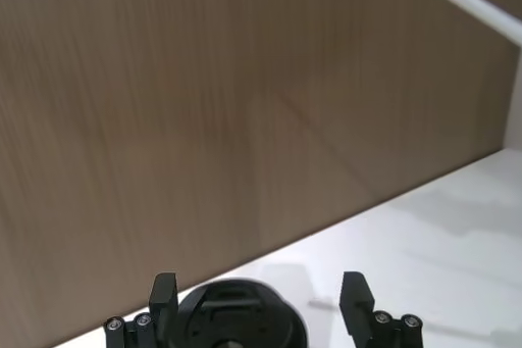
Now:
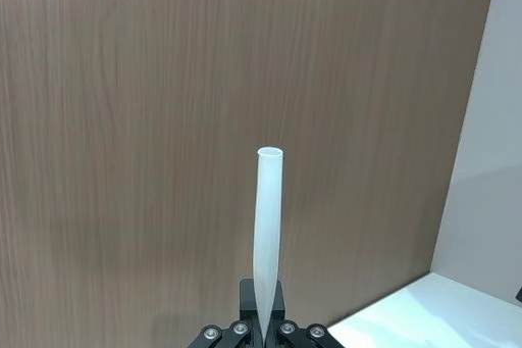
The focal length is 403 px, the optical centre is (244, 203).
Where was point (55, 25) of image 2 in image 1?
out of view
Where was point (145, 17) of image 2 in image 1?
out of view
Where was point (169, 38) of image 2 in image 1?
out of view
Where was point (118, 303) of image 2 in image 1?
[128, 175]
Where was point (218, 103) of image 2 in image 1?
out of view
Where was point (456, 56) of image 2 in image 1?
out of view
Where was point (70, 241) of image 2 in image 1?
[65, 109]
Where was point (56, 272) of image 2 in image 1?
[58, 141]
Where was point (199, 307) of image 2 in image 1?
[218, 183]
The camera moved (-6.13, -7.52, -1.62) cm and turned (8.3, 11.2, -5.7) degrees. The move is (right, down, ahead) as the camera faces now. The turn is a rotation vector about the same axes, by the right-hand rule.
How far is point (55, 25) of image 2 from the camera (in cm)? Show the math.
Match in image 1: out of view, so can't triangulate
Estimated depth ≈ 25.9 cm
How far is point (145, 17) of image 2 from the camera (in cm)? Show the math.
Match in image 1: out of view, so can't triangulate
Estimated depth ≈ 29.6 cm
